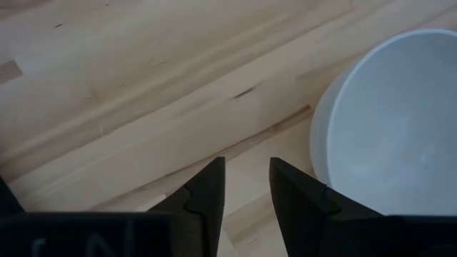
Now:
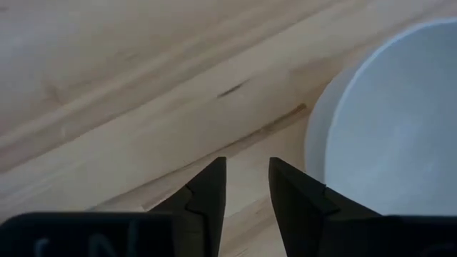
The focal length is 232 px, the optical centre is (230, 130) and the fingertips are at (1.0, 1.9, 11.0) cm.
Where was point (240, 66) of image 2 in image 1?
[252, 72]
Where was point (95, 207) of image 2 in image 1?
[122, 195]
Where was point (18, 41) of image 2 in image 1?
[71, 50]
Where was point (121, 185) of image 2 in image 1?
[146, 175]
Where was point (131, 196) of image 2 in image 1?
[155, 185]
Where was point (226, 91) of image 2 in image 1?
[238, 93]
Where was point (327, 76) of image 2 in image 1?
[328, 80]
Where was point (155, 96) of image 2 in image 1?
[177, 97]
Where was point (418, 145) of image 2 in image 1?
[410, 141]
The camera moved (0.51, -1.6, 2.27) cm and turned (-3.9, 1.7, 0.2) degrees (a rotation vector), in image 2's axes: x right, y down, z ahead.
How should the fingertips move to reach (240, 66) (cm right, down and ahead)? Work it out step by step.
Same point in image 1: (252, 72)
Lens distortion: small
With the camera's turn undone = (252, 72) rotated by (3.9, -1.7, -0.2) degrees = (245, 55)
Shift in y = 55 - 66 = -11 px
Pixels from centre = 55 - 130 = -75 px
Depth = (focal length * move down - pixels from centre * move ahead) / shift = (232 * (-1.6) - (-75) * 2.27) / (-11) = (-371.2 - (-170.25)) / (-11) = -200.95 / (-11) = 18.3 cm
Right of the camera = (x - centre x) * depth / focal length = (240 - 230) * 18.3 / 232 = 0.8 cm
Down from the camera = (y - centre y) * depth / focal length = (66 - 130) * 18.3 / 232 = -5.0 cm
Offset = (right, down, depth) - fingertips = (0.8, -5.0, 18.3) - (1.0, 1.9, 11.0) = (-0.2, -6.9, 7.3) cm
Would the fingertips close on that exact spot? no
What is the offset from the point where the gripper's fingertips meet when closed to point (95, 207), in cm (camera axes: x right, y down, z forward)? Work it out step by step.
Same point in image 1: (122, 195)
Lens distortion: small
With the camera's turn undone = (122, 195) rotated by (3.9, -1.7, -0.2) degrees = (116, 179)
Shift in y = 179 - 207 = -28 px
Pixels from centre = 179 - 130 = 49 px
Depth = (focal length * move down - pixels from centre * move ahead) / shift = (232 * (-1.6) - 49 * 2.27) / (-28) = (-371.2 - 111.23) / (-28) = -482.43 / (-28) = 17.2 cm
Right of the camera = (x - centre x) * depth / focal length = (95 - 230) * 17.2 / 232 = -10.0 cm
Down from the camera = (y - centre y) * depth / focal length = (207 - 130) * 17.2 / 232 = 5.7 cm
Offset = (right, down, depth) - fingertips = (-10.0, 5.7, 17.2) - (1.0, 1.9, 11.0) = (-11.0, 3.8, 6.2) cm
Would the fingertips close on that exact spot? no
